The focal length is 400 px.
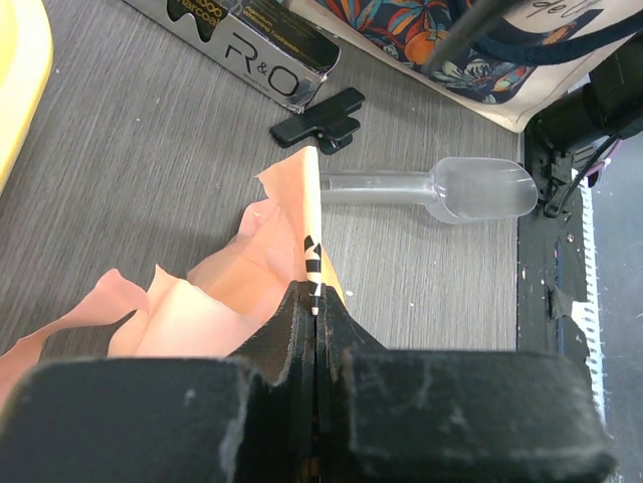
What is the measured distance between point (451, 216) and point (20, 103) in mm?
299

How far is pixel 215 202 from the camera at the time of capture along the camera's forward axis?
29.1cm

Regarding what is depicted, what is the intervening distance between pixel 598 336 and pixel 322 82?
409 mm

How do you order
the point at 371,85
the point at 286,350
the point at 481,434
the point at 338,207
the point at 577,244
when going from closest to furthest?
the point at 481,434, the point at 286,350, the point at 338,207, the point at 371,85, the point at 577,244

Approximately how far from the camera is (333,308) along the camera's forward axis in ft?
0.37

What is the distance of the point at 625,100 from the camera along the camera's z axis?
0.37 meters

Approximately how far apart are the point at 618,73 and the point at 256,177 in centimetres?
36.3

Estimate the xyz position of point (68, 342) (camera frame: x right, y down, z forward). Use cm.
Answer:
(-15.1, 5.9, 23.2)

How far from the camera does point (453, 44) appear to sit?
166 millimetres

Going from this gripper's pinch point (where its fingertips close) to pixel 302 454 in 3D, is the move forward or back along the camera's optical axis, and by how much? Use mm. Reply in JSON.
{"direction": "back", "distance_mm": 79}

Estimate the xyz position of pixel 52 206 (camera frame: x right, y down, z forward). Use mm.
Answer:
(-169, -23, 245)

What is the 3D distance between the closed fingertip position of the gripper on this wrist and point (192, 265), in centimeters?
15.1

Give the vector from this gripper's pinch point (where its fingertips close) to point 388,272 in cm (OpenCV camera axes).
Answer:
(6.0, 0.6, 19.2)

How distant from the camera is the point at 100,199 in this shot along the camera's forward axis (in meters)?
0.26

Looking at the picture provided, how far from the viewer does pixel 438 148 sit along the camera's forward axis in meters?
0.40

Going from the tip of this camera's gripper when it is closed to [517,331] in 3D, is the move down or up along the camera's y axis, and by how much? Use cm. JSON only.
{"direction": "down", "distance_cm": 7.0}

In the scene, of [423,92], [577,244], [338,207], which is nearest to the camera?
[338,207]

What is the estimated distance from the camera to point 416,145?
1.282 feet

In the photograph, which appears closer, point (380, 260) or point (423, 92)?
point (380, 260)

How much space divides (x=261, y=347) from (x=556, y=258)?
1.479 ft

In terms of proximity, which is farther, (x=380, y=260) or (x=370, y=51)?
(x=370, y=51)

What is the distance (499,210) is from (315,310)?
29.8cm

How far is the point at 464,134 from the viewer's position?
426mm

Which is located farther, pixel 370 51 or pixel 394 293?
pixel 370 51

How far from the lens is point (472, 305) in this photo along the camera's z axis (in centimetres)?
37.3

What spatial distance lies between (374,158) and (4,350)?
30.2cm

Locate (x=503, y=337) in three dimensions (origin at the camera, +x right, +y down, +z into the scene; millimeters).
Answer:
(176, 91, 380)
